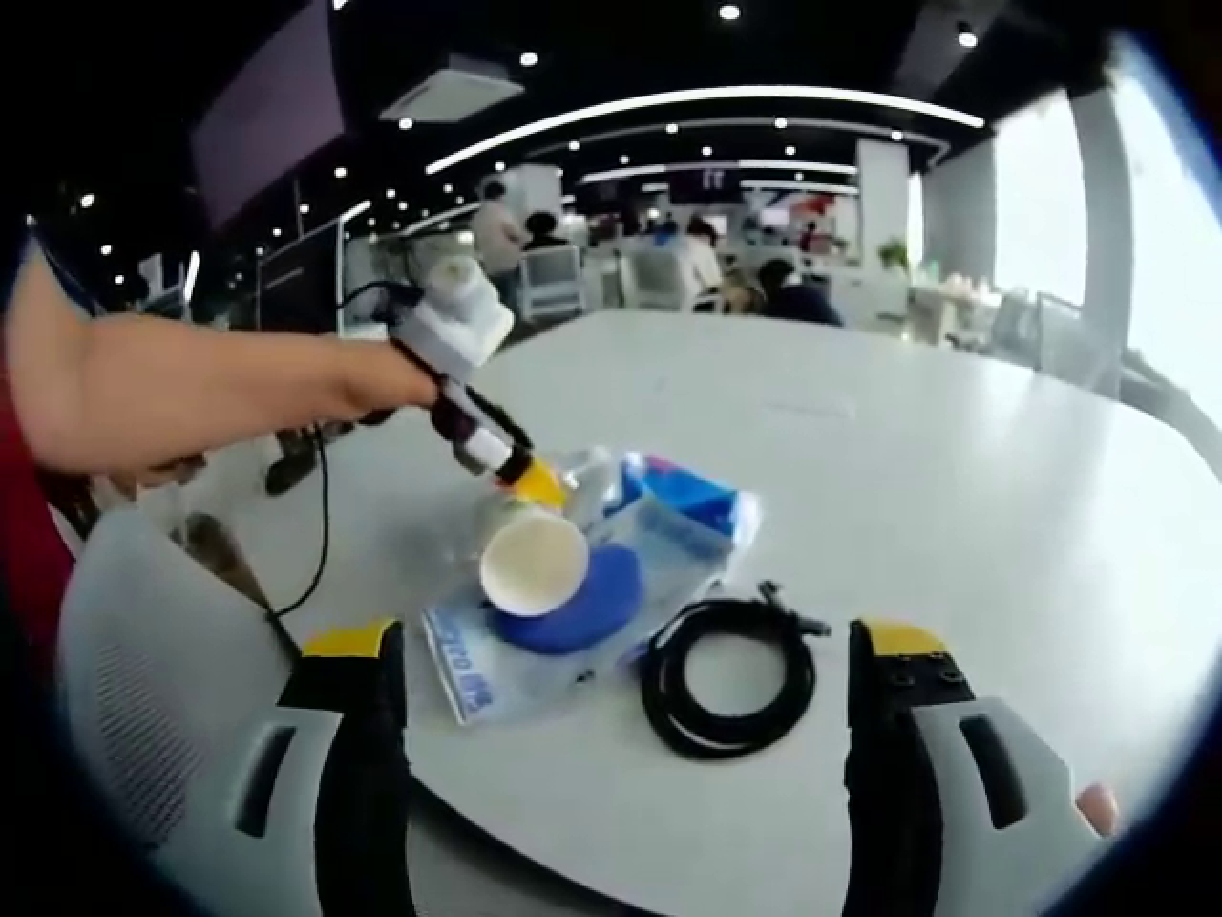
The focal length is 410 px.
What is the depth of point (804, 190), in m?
4.09
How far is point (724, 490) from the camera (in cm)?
32.3
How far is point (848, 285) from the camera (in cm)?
248.3
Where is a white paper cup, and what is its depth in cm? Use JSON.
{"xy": [537, 558], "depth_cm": 25.2}
